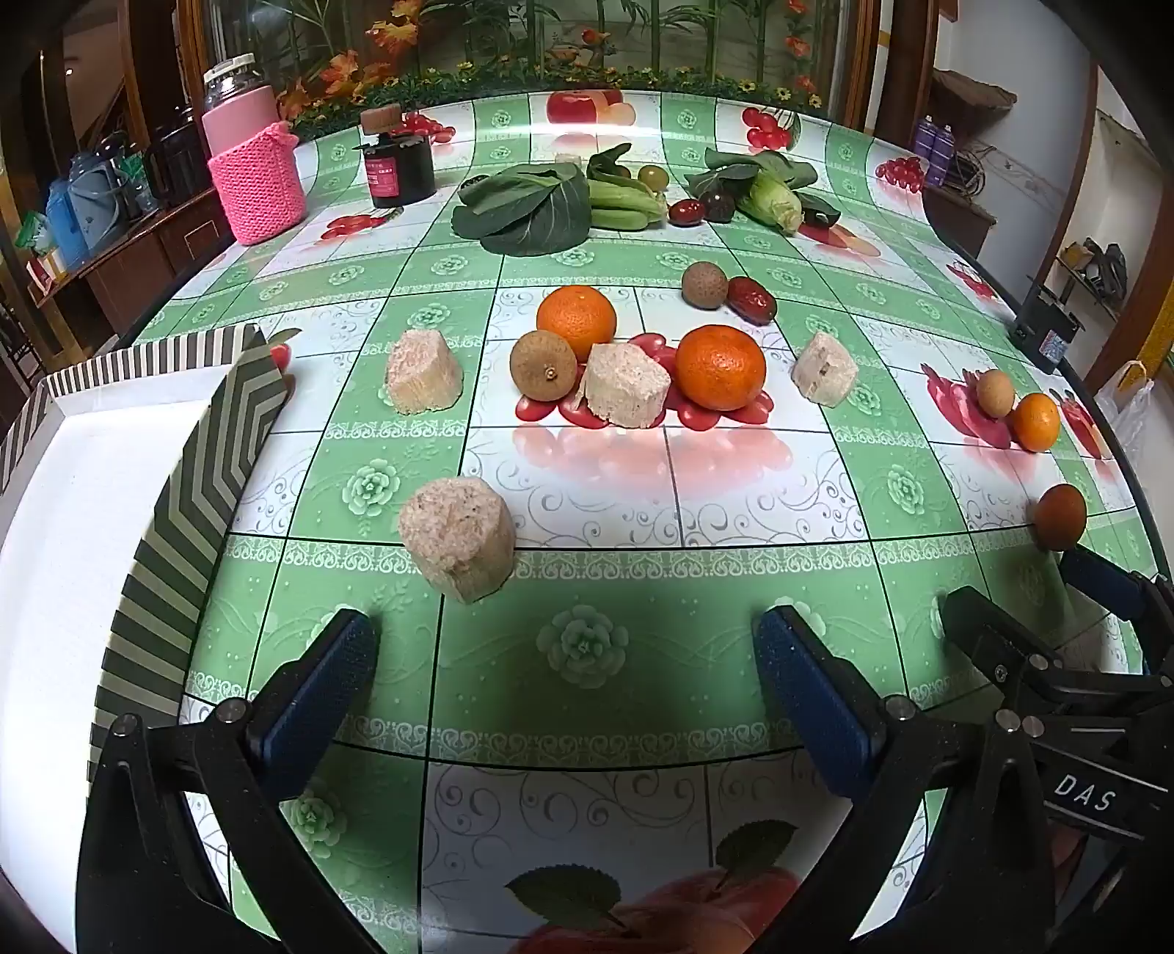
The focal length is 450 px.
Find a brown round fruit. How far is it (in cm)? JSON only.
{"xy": [540, 359], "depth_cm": 14.7}
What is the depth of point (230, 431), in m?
0.12
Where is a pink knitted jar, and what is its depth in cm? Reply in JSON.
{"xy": [254, 177], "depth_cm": 24.6}
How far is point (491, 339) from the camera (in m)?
0.18
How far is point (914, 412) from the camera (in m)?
0.16
